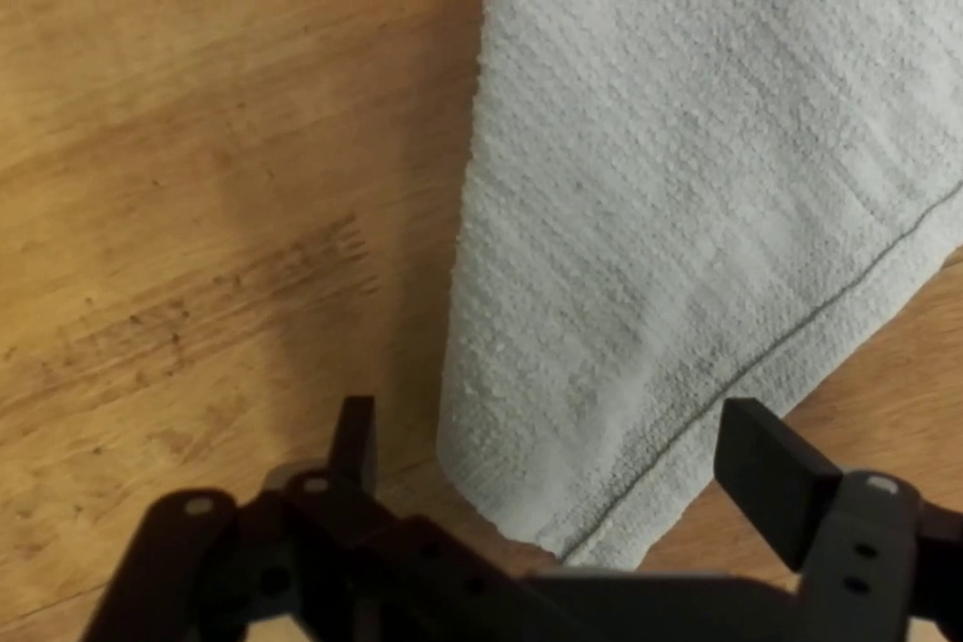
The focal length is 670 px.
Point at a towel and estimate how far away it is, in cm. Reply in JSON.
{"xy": [734, 171], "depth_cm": 16.9}
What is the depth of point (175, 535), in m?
0.101
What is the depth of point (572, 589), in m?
0.093
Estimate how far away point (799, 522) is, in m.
0.128
